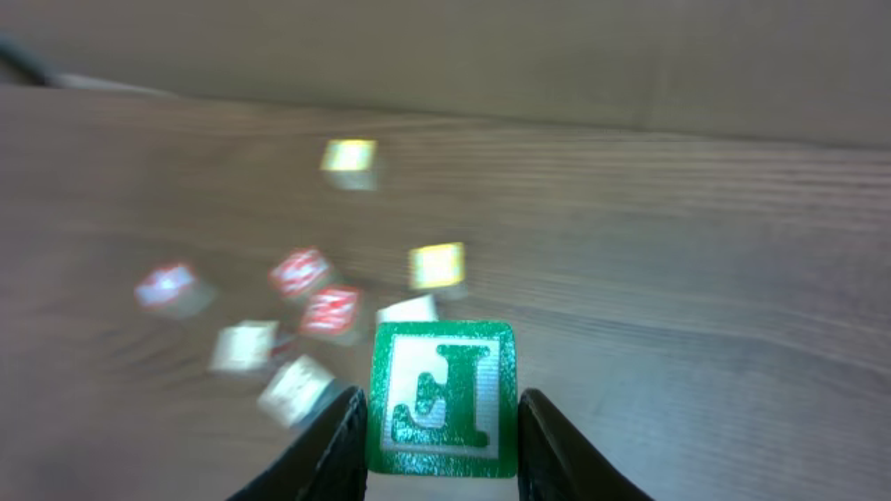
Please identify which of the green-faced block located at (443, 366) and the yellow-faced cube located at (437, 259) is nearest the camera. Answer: green-faced block
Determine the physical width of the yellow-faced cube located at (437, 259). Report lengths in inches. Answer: 1.4
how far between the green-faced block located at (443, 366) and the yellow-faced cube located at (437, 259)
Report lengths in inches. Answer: 8.6
